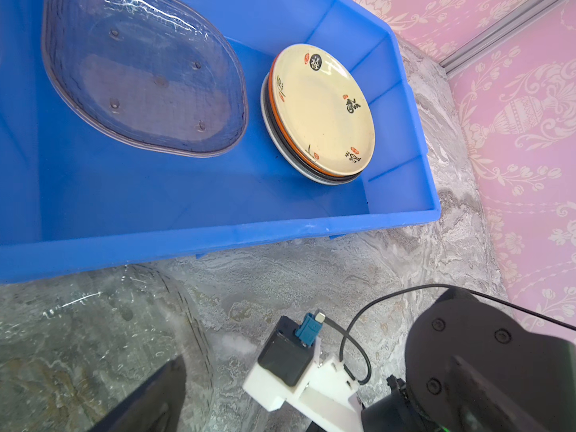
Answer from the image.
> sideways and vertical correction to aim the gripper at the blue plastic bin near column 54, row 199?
Left by 6.9 inches, then up by 0.7 inches
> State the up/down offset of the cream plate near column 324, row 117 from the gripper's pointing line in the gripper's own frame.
Up by 1.8 inches
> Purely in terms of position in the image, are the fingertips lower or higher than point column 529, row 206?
Lower
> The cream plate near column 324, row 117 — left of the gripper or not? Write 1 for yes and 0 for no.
0
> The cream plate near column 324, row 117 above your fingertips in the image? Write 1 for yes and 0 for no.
1
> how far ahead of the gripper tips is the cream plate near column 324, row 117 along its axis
Approx. 11.1 inches
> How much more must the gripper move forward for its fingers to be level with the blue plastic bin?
Approx. 4.1 inches
